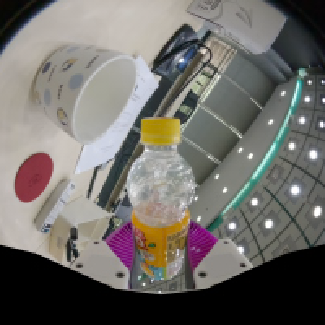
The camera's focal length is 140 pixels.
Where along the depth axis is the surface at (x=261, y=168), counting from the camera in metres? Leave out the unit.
2.96
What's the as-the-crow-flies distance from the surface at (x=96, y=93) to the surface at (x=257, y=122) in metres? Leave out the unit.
5.22
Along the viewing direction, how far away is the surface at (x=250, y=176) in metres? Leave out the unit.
3.06
